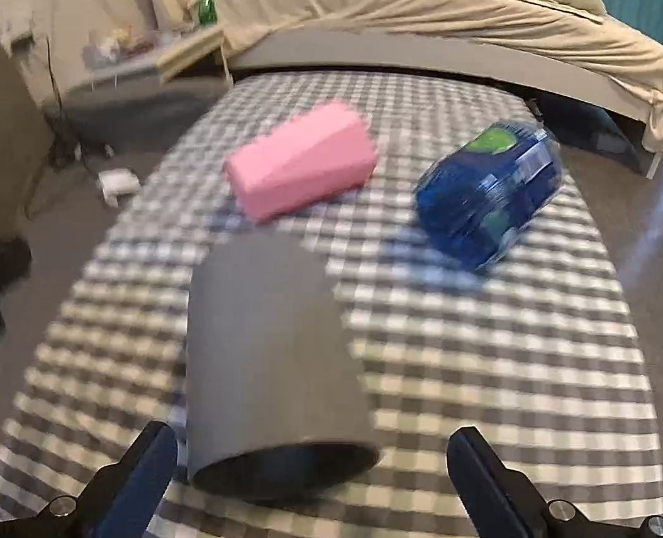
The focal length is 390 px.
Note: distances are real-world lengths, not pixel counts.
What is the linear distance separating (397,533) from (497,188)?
17.9 centimetres

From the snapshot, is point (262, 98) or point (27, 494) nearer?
point (27, 494)

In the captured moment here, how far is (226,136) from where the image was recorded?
1.244 ft

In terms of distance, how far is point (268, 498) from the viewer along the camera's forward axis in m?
0.140

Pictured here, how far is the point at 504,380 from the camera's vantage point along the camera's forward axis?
0.595ft

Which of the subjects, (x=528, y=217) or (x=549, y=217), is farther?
(x=549, y=217)

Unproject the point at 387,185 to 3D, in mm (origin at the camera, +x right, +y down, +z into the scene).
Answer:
(44, -67, 300)

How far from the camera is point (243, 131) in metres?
0.384

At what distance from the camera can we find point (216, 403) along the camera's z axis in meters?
0.117

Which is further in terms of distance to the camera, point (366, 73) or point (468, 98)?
point (366, 73)

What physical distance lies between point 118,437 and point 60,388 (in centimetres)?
5.9

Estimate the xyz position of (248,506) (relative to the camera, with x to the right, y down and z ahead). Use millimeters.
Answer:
(-36, 103, 144)

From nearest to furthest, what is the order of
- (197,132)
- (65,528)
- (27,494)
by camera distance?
1. (65,528)
2. (27,494)
3. (197,132)

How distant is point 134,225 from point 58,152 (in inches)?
32.68

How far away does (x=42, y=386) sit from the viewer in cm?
18.6

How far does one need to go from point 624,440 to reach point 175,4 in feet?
5.853

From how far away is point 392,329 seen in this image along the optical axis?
0.207 meters

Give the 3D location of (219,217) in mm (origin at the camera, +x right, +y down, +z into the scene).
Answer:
(-83, -40, 283)

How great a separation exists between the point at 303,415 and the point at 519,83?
151.4 cm

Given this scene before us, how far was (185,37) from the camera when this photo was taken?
1058mm

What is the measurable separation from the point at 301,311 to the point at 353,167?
160mm

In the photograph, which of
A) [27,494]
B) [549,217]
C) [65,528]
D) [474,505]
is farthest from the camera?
[549,217]

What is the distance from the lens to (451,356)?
194mm
